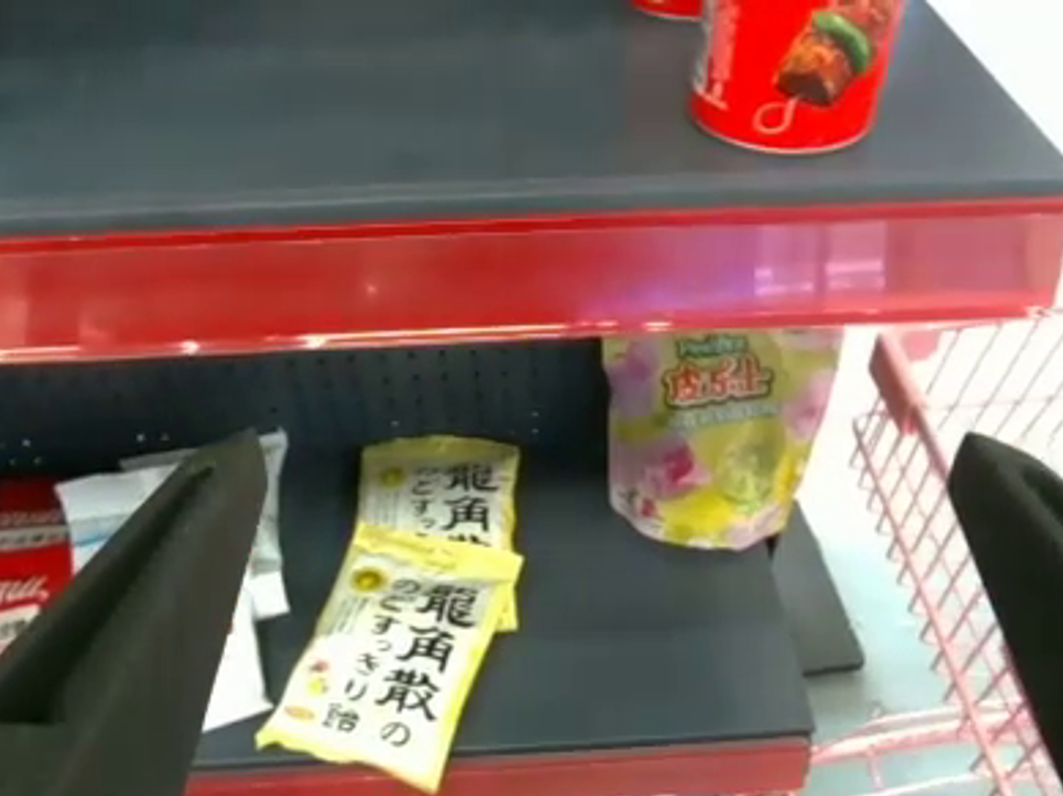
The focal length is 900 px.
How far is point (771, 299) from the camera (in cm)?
30.8
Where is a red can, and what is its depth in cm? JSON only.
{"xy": [791, 67], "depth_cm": 28.8}
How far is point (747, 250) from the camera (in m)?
0.300
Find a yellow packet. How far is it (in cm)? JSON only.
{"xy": [416, 616], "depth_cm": 64.7}
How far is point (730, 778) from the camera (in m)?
0.624
